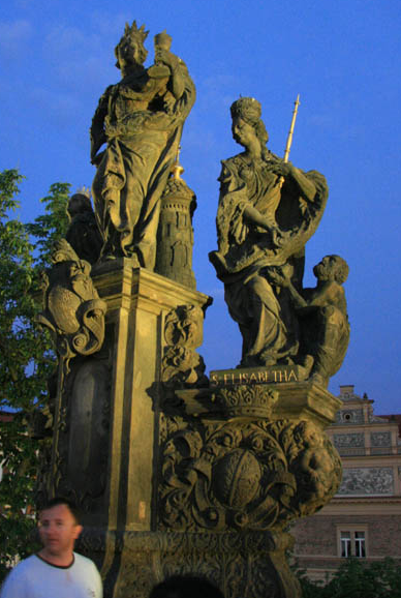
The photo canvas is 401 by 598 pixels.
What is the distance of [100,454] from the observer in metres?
5.38

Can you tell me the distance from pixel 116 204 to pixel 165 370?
1626 mm

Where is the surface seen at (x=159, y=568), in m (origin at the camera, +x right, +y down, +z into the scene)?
(-0.31, 2.02, 5.07)

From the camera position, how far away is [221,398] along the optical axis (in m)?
5.15

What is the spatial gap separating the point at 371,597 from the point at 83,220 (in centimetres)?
626

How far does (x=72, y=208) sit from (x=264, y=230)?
209 centimetres

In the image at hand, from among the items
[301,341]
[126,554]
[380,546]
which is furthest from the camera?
[380,546]

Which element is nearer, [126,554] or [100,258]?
[126,554]

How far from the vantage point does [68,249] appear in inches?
229

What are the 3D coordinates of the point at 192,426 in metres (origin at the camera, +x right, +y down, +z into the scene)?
(-0.06, 1.04, 5.50)

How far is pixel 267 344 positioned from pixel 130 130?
2470mm

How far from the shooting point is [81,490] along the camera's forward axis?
5.35 meters

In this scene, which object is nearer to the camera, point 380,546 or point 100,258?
point 100,258

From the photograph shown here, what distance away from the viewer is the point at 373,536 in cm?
3185

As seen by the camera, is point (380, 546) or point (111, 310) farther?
point (380, 546)

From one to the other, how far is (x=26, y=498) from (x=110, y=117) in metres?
9.50

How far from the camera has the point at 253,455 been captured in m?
5.25

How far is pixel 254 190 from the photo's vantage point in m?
6.45

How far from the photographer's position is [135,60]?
7039mm

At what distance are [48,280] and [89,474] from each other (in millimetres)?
1648

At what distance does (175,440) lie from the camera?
17.8ft

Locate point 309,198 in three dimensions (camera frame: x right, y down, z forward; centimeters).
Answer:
(104, -96, 641)

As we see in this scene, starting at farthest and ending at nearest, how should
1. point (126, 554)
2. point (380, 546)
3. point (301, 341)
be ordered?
point (380, 546), point (301, 341), point (126, 554)
